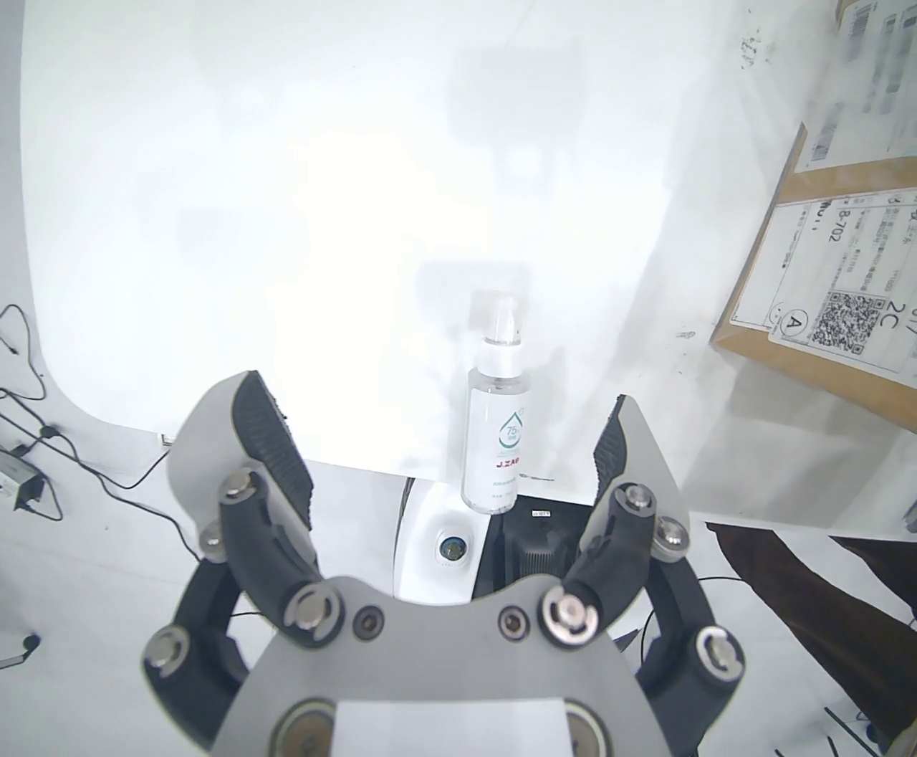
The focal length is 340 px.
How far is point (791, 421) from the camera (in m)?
0.254
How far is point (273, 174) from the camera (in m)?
0.185
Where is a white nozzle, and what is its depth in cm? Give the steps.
Location: (501, 358)
Opposite edges: (497, 300), (500, 377)
Size in the image = √((500 − 497)² + (377 − 300)²) = 77 px
Actual size ≈ 4.4 cm
Distance from the camera = focal length × actual size ÷ size in the image = 340 × 4.4 ÷ 77 = 19.4 cm
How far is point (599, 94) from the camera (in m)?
0.175
